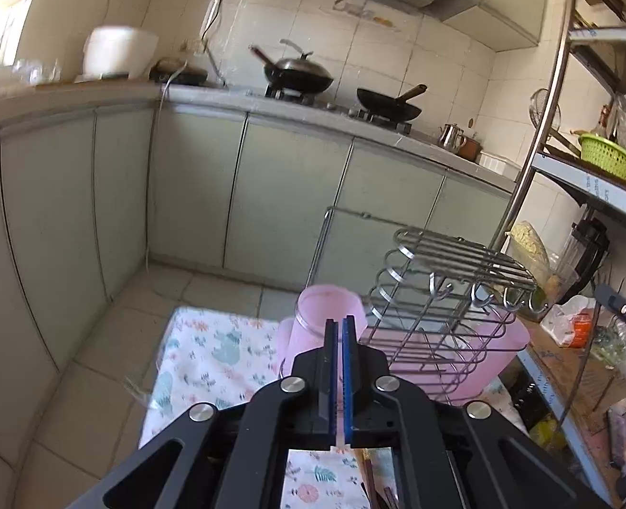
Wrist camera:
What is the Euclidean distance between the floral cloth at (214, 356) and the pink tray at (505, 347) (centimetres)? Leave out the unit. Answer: 34.4
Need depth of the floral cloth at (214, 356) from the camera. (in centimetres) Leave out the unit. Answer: 34.3
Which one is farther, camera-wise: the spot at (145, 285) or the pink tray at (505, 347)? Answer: spot at (145, 285)
